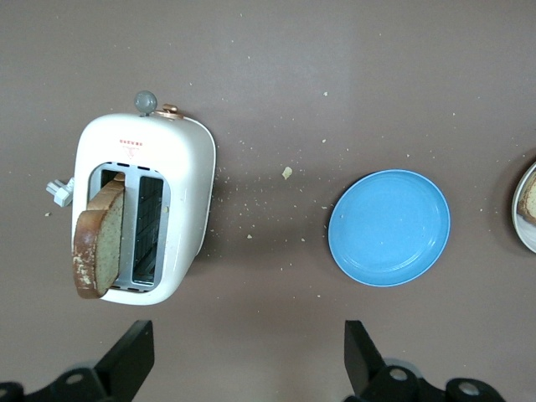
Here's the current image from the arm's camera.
(1) In the approach direction, what's the distance between the fingertips and the toaster at (180, 185) (cm)? Round it. Write numbers in words.
Solution: nineteen centimetres
(2) What planar nudge makes the fingers point straight at the toaster at (180, 185) (cm)? Round it. Write numbers in words.
Solution: left: nine centimetres; up: seven centimetres
